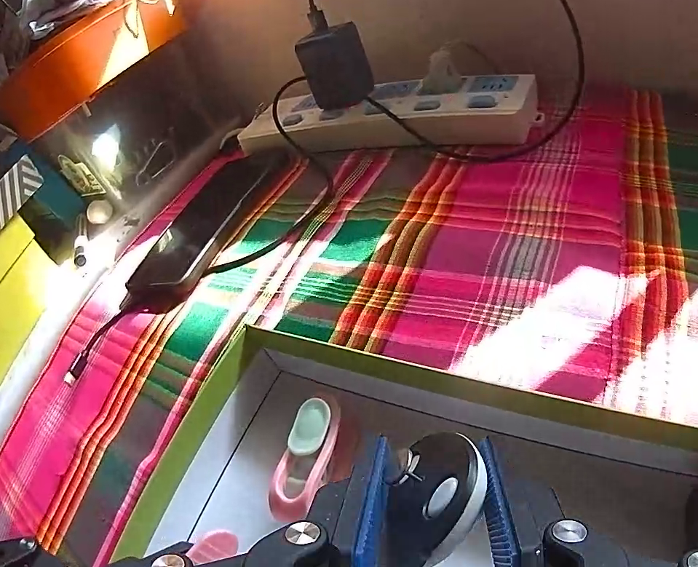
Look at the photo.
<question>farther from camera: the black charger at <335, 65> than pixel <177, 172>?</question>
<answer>no</answer>
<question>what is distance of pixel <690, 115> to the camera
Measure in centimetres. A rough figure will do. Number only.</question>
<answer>25</answer>
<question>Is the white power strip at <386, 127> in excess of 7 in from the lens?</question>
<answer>yes</answer>
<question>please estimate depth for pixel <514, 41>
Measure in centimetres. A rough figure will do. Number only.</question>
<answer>33</answer>
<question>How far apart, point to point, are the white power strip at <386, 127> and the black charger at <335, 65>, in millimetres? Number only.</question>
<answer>71</answer>
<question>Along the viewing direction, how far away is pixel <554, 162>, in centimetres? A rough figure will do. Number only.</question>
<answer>26</answer>
